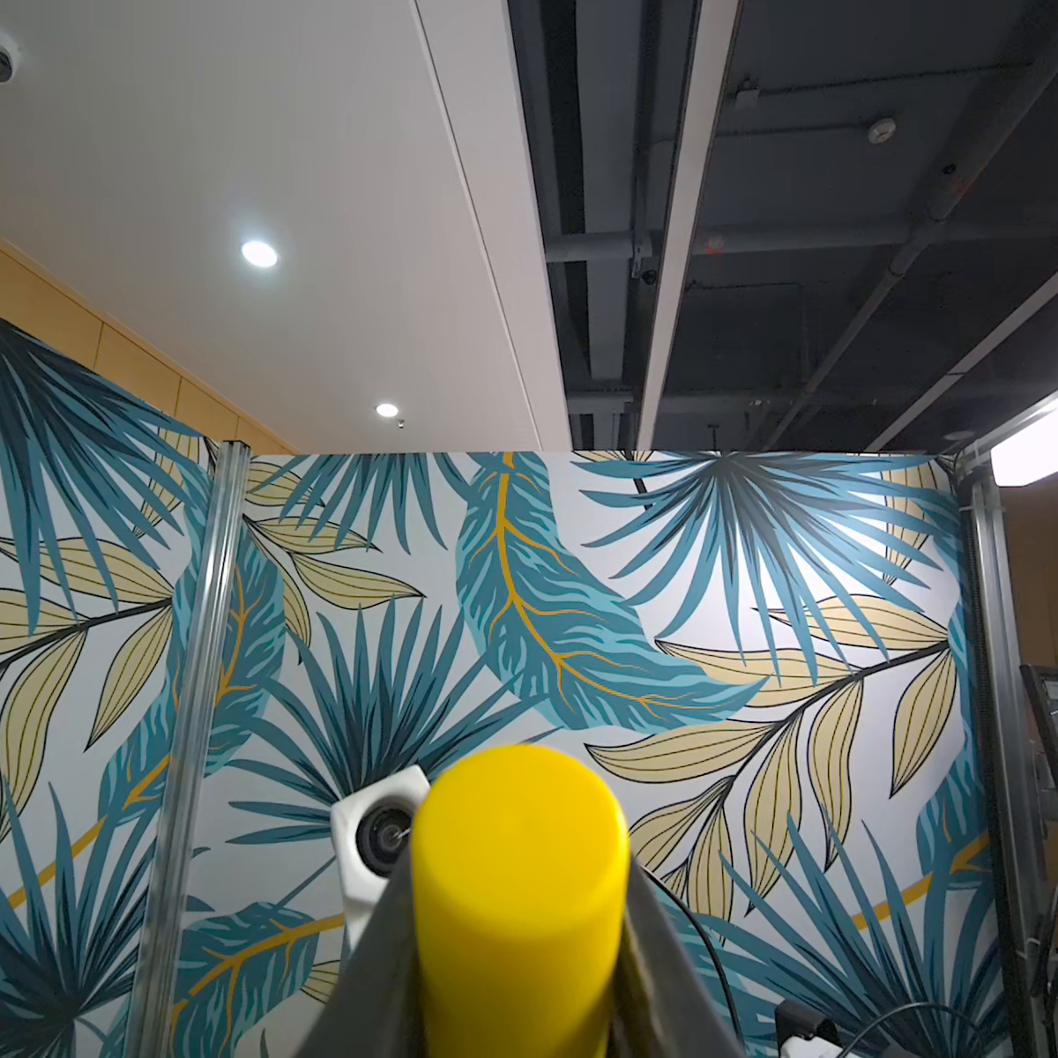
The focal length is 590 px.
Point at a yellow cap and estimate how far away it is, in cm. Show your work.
Pixel: (517, 843)
Edge pixels: (414, 901), (624, 901)
Size in the image = 624 - 414 = 210 px
Actual size ≈ 2.3 cm
Distance from the camera = focal length · actual size / size in the image = 590 · 2.3 / 210 = 6.5 cm
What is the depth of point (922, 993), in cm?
65.9
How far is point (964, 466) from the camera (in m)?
0.74
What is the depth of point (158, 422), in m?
0.78
